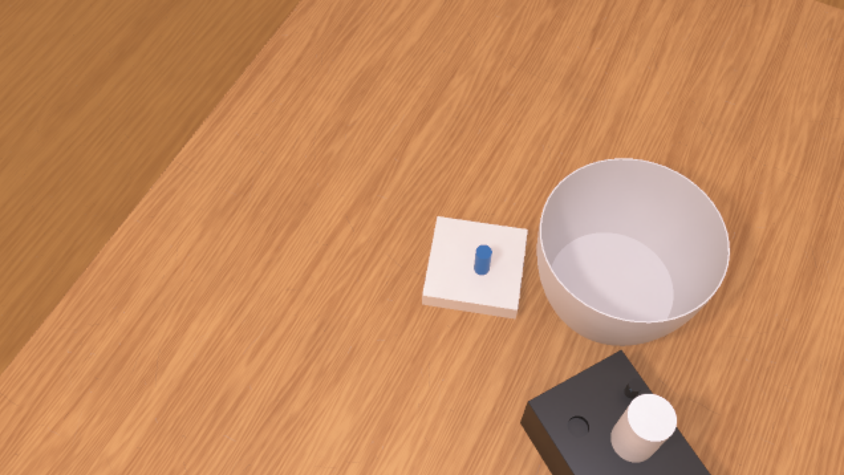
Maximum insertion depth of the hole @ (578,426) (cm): 0.6
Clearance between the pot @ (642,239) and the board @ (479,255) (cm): 1.6
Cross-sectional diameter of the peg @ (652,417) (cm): 3.4
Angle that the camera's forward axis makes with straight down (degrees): 29
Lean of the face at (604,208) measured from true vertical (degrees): 16
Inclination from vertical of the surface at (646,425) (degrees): 90
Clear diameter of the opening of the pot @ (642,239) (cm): 14.9
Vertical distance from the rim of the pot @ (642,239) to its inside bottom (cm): 9.4
